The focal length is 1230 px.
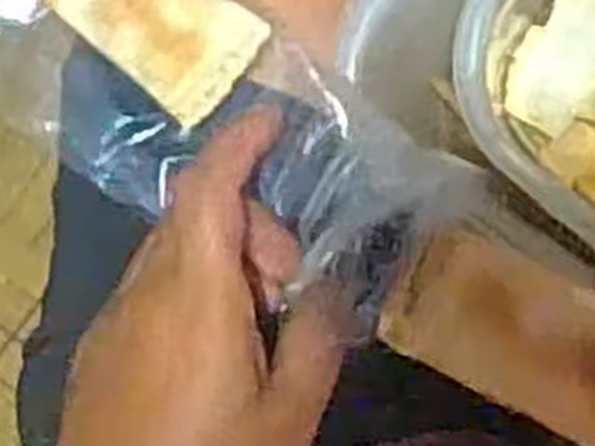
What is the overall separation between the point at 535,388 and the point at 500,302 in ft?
0.098

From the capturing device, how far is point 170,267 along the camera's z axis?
0.363m

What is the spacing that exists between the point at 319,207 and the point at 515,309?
0.085m

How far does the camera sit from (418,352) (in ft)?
1.239

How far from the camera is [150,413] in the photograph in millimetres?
357

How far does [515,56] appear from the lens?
0.673 meters

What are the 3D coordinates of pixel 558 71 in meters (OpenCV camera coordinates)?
(0.139, -0.081, 0.649)

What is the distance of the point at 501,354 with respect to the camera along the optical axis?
370 mm

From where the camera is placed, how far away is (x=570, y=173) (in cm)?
65.7

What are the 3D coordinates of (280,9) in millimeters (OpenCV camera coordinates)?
(-6, -81, 467)

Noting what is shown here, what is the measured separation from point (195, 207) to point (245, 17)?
0.347 ft

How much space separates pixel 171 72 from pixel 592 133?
292 millimetres

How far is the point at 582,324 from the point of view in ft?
1.206

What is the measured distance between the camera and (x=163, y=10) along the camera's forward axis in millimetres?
447

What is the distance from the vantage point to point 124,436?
1.174 feet

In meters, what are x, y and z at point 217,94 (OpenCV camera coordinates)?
(-0.029, -0.046, 0.442)

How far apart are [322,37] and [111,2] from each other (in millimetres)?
79

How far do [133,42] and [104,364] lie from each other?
0.134m
